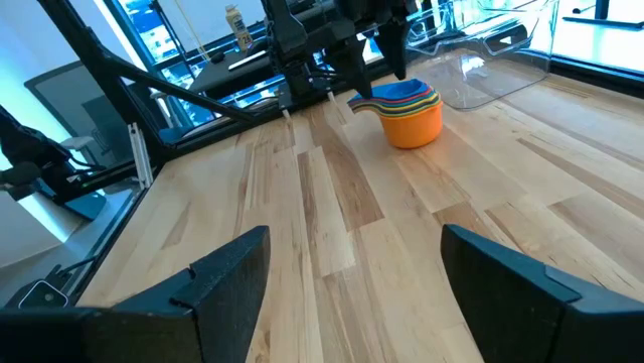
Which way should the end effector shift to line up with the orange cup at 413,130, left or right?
Right for the orange cup at 413,130.
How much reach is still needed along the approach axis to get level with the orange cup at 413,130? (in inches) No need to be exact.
Estimated 13 inches.
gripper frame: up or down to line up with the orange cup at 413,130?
The gripper should go down.
